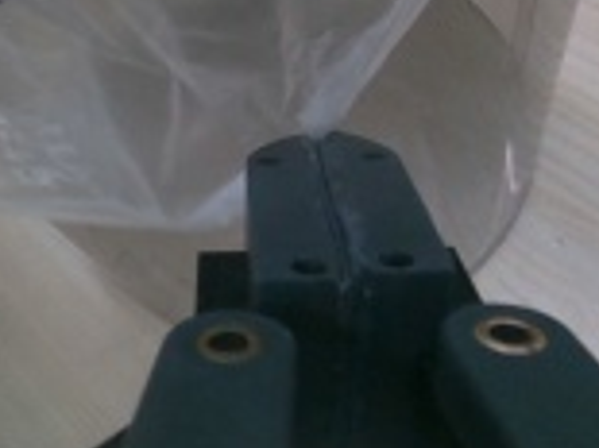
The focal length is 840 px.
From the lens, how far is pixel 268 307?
0.263 ft

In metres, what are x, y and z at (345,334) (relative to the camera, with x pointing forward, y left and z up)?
(0.081, -0.004, -0.010)

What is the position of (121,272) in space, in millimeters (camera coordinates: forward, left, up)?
(242, 52, -14)

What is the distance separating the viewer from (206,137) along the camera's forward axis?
0.457 ft

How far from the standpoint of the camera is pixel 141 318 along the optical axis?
0.239 m

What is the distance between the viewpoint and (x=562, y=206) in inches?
9.18

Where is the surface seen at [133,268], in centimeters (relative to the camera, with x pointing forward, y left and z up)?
(23.8, 4.7, -1.2)

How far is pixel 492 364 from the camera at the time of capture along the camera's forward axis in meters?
0.071

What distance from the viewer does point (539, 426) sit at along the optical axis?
0.207ft

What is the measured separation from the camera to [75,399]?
0.758ft

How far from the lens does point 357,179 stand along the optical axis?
10.3cm

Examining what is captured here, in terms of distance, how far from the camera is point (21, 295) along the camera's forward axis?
9.78 inches

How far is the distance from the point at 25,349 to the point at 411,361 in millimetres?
183
